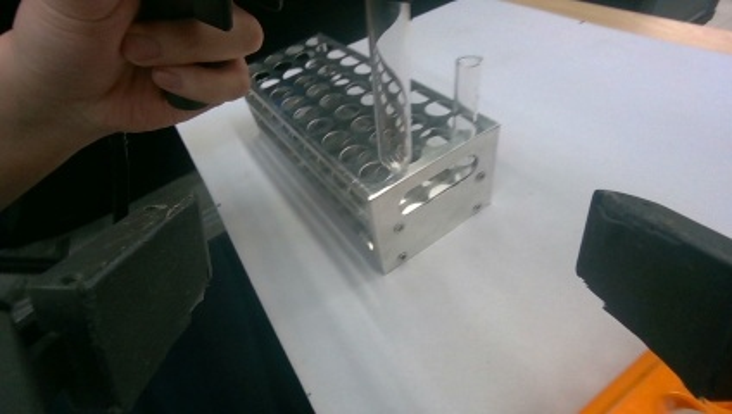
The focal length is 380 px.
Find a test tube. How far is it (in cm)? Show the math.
Position in the image: (468, 64)
Opposite edges: (462, 137), (469, 55)
Size in the image = √((469 - 462)² + (137 - 55)²) = 82 px
True size ≈ 4.8 cm
Depth = focal length × true size / size in the image = 380 × 4.8 / 82 = 22.2 cm
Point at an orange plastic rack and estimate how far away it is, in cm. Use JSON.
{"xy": [646, 392], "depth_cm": 14.4}
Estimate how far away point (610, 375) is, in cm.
19.2
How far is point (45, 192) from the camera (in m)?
1.19
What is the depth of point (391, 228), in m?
0.23
